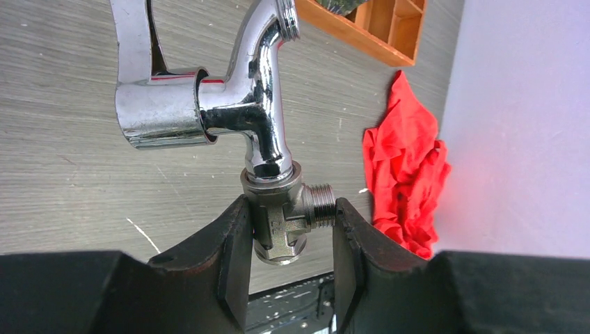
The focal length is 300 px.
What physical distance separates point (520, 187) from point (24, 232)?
0.81m

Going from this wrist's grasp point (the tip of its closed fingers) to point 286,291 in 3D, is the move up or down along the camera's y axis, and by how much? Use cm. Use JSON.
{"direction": "down", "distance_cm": 18.0}

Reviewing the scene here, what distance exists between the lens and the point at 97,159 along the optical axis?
0.28 metres

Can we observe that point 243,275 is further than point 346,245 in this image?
Yes

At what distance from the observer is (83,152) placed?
274mm

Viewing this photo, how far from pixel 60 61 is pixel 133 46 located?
0.21 m

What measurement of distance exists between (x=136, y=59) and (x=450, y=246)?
2.649 feet

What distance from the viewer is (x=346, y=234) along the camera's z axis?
9.6cm

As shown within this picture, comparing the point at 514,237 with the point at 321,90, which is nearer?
the point at 321,90

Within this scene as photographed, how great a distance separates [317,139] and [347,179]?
109mm

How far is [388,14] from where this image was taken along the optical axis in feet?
1.54

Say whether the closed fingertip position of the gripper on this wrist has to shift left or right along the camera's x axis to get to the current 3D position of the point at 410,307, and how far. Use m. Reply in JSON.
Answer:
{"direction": "right", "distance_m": 0.021}

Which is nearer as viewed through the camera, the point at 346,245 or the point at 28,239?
the point at 346,245

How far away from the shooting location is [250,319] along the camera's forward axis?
17.40 inches

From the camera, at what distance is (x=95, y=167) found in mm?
282

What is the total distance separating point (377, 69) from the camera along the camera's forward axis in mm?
535

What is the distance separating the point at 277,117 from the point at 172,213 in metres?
0.27

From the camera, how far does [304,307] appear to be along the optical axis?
51.6 centimetres

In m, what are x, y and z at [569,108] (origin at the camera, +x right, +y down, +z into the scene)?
(0.535, -0.118, 0.579)

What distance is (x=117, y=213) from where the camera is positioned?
30.2 cm

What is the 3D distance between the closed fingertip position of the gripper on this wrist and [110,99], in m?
0.23

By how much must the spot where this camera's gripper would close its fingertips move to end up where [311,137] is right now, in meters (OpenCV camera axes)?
(0.028, -0.066, 0.309)

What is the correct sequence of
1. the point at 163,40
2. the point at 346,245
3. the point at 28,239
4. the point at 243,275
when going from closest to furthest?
the point at 346,245
the point at 243,275
the point at 28,239
the point at 163,40

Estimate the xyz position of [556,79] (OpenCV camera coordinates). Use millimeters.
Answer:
(522, -178, 594)

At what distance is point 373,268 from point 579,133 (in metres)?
0.73

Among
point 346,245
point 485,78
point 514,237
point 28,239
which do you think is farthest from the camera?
point 485,78

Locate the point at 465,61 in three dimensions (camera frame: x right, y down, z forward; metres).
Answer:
(0.411, -0.258, 0.716)
